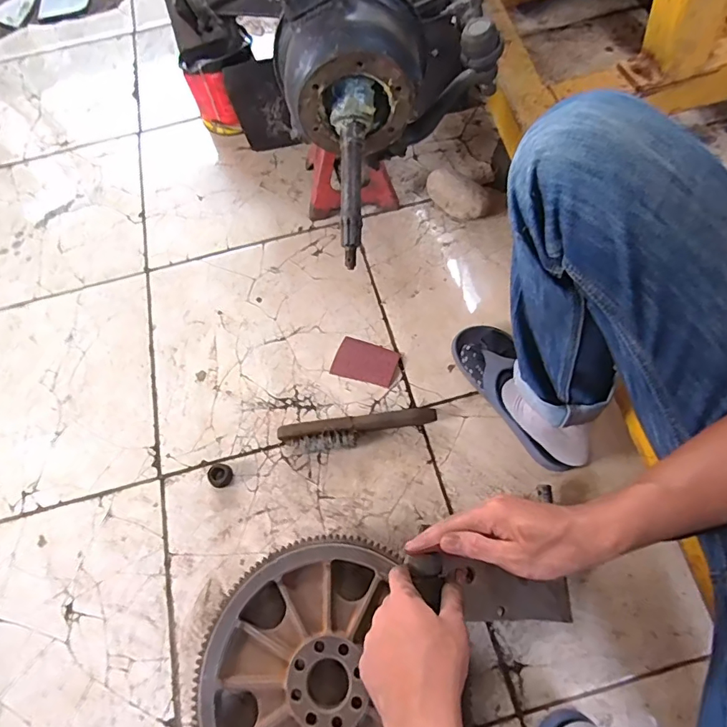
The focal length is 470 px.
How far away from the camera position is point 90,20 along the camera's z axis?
4.039 ft

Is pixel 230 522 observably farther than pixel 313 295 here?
No

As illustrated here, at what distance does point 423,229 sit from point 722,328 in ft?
2.000

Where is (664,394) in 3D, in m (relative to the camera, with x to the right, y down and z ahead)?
(0.248, 0.026, 0.385)

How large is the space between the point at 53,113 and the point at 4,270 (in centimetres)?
45.5

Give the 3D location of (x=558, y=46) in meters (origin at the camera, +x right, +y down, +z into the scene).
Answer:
(0.446, -0.723, 1.065)

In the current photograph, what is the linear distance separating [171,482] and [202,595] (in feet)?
0.553

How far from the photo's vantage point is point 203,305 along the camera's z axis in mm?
839

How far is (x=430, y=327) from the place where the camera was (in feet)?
2.587

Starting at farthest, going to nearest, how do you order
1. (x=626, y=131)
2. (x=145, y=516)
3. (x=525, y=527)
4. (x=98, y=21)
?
(x=98, y=21), (x=145, y=516), (x=525, y=527), (x=626, y=131)

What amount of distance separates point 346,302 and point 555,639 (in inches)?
22.73

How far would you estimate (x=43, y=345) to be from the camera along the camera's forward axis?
825mm

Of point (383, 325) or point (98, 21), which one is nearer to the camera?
point (383, 325)

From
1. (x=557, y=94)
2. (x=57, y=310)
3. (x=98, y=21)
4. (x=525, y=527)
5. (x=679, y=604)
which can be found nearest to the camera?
(x=525, y=527)

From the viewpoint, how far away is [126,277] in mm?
875

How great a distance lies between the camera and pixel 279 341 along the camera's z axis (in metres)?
0.798

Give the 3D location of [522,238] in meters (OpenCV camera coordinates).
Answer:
(0.137, -0.108, 0.404)

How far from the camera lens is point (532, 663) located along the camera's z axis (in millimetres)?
574

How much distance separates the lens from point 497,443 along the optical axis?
2.295ft

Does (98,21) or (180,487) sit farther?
(98,21)

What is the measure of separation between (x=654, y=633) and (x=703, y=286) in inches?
18.31

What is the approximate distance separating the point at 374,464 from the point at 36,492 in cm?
51.3

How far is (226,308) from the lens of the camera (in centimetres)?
83.5
